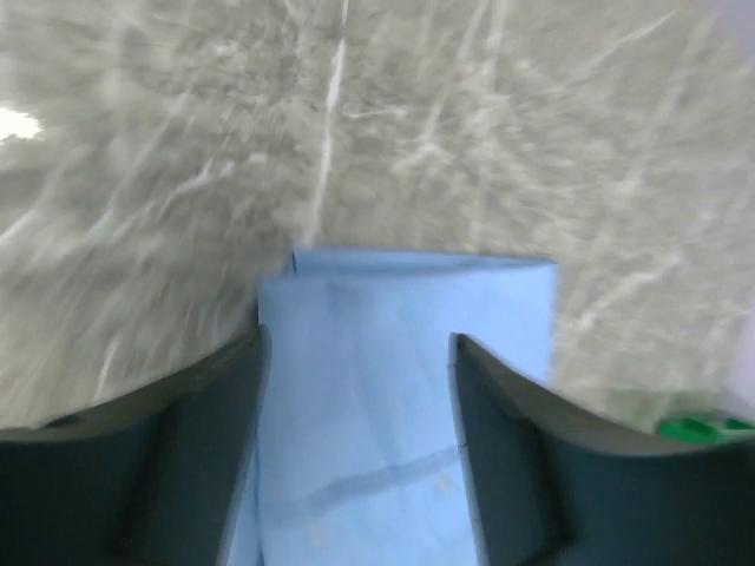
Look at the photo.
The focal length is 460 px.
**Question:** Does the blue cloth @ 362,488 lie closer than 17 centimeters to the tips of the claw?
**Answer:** yes

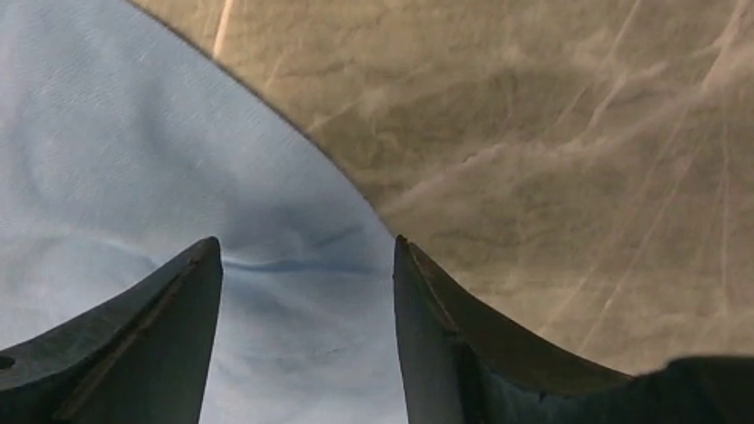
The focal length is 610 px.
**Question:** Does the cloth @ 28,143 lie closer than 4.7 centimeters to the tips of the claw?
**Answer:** no

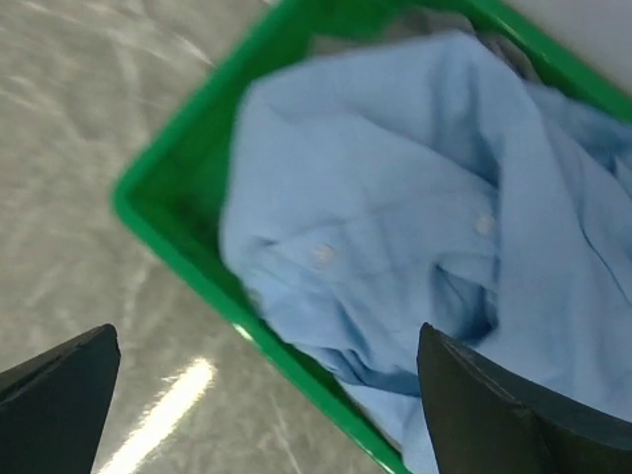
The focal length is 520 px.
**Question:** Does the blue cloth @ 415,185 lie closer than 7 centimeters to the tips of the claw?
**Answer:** no

